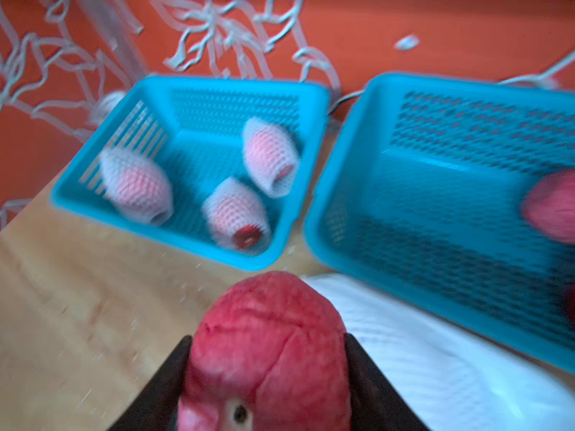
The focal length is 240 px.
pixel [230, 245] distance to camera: 29.4 centimeters
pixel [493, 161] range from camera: 34.4 centimeters
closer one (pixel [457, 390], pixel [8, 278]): pixel [457, 390]
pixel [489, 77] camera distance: 30.8 centimeters
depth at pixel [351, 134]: 29.0 centimeters
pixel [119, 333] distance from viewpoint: 32.2 centimeters
